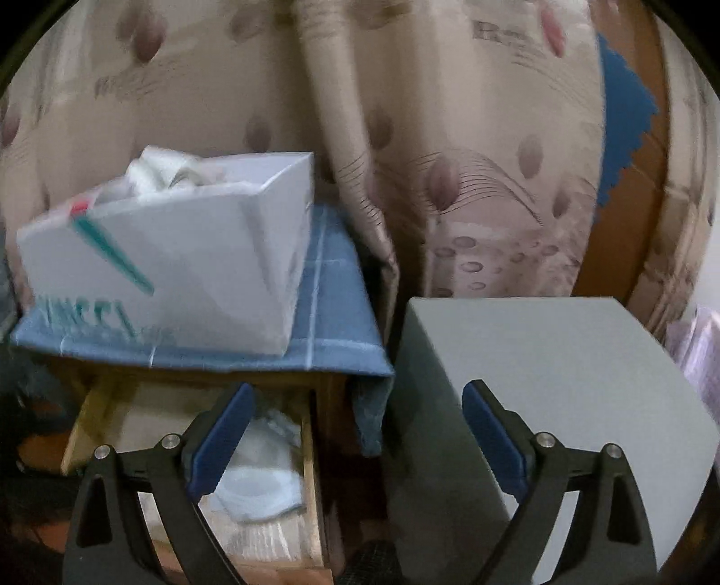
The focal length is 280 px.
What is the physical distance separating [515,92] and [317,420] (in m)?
0.554

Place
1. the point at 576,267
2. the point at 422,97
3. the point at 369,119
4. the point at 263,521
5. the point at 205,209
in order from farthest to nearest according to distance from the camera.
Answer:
the point at 576,267 > the point at 369,119 > the point at 422,97 > the point at 263,521 > the point at 205,209

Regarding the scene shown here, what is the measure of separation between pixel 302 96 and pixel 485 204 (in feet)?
1.178

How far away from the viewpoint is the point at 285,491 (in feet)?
0.845

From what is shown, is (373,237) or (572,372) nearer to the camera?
(572,372)

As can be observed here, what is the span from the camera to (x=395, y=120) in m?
0.378

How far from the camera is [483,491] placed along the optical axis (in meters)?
0.149

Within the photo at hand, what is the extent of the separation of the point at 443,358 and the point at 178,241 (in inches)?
8.79

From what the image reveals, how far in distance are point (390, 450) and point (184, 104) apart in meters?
0.704

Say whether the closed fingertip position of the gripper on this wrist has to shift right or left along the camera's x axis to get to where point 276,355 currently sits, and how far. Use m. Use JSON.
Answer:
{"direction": "left", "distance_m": 0.057}

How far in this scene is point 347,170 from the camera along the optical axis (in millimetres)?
320

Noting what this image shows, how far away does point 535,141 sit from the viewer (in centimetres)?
32.5

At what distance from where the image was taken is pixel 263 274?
0.146m

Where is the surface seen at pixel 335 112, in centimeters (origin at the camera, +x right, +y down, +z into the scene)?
(-2.8, -23.2, 27.5)

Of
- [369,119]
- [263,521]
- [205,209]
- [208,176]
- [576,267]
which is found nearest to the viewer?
[205,209]

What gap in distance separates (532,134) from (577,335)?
1.043 feet

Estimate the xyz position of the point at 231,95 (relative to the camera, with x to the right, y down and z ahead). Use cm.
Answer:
(-22.4, -36.9, 34.5)

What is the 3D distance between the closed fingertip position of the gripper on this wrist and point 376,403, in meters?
0.109

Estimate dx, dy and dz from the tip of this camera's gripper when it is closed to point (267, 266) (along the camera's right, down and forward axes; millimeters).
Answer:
(-51, -57, 15)

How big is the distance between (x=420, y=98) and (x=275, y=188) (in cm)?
33.3

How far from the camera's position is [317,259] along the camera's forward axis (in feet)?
1.002

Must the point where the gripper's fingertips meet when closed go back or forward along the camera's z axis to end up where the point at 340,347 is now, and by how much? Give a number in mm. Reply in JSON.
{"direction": "forward", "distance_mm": 66}

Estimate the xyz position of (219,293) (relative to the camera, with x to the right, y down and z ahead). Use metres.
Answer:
(-0.081, -0.007, 0.147)

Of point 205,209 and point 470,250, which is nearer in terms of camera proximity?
point 205,209

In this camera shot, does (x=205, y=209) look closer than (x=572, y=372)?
Yes

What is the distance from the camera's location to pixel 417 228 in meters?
0.451

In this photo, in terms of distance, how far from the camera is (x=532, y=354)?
0.804 ft
